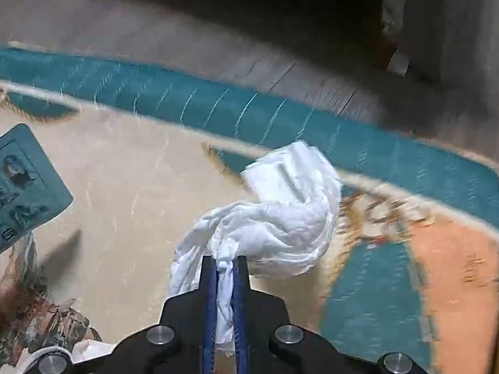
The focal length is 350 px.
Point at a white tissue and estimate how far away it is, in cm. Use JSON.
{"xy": [283, 235], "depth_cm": 12.1}
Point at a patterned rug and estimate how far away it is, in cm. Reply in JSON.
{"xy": [149, 146], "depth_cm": 21.4}
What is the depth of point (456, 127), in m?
0.48
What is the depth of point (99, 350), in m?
0.16
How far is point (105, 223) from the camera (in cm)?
19.5
